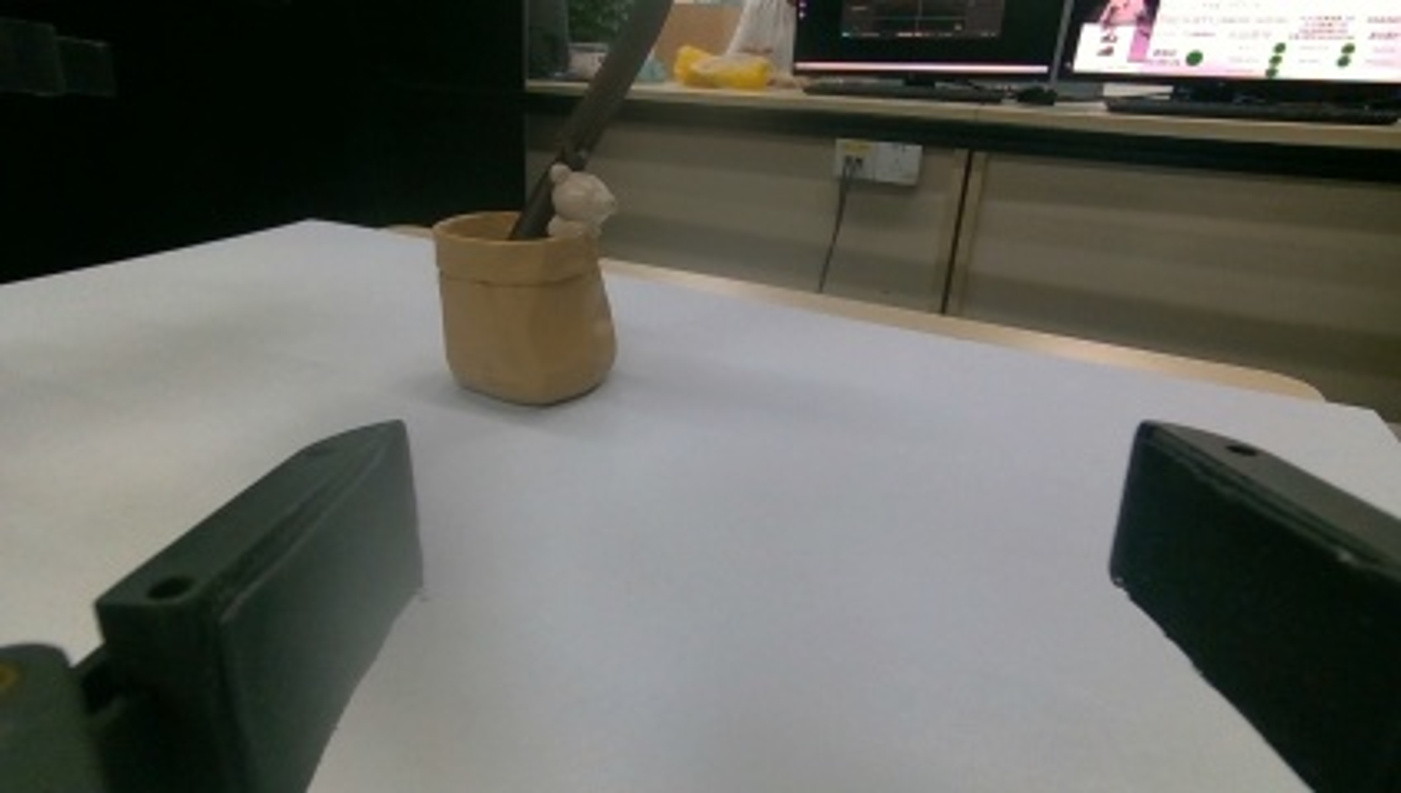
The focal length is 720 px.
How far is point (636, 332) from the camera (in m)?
0.431
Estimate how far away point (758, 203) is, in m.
1.590
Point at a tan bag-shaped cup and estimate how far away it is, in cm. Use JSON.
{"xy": [527, 318], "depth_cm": 32.2}
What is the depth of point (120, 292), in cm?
47.4
